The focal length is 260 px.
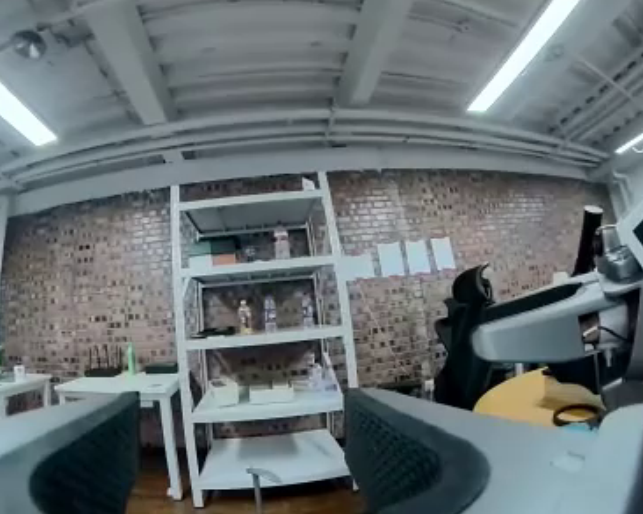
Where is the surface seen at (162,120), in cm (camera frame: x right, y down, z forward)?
(-112.1, -105.7, 160.5)

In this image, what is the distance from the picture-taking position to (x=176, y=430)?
1608 mm

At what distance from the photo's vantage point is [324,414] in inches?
76.24

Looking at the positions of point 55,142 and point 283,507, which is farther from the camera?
point 55,142

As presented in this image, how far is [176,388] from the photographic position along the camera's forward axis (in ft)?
4.583

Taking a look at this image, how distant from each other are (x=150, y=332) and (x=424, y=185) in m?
2.903

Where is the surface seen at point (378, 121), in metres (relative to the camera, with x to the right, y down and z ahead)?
(0.545, -1.189, 2.287)

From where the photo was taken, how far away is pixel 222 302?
1.940 m

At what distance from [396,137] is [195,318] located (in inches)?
93.99

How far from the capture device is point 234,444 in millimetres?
1590

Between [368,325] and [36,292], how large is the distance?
300.6cm

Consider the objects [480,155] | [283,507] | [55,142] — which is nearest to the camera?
[283,507]

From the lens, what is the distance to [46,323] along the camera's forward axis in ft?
4.778

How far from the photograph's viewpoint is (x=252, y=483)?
3.819 feet

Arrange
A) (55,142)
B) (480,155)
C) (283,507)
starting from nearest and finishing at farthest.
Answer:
(283,507), (55,142), (480,155)

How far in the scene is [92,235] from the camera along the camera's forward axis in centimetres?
175.5

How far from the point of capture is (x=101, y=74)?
49.98 inches

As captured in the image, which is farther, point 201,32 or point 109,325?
point 109,325

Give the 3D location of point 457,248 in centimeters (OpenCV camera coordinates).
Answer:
(135.0, -9.1, 262.8)

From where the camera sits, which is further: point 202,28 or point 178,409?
point 178,409

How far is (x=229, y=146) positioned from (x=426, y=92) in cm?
196.4

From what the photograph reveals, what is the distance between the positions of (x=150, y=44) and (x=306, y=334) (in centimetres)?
210.4

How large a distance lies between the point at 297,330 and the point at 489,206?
2.653 metres
